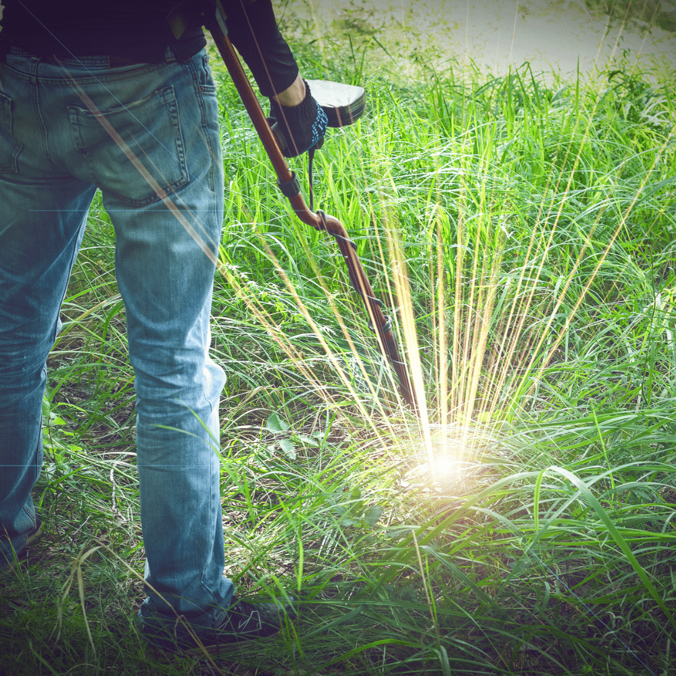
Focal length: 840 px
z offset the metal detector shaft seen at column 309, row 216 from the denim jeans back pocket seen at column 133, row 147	33 cm.
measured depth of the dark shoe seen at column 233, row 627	151 cm.
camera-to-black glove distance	150 cm.
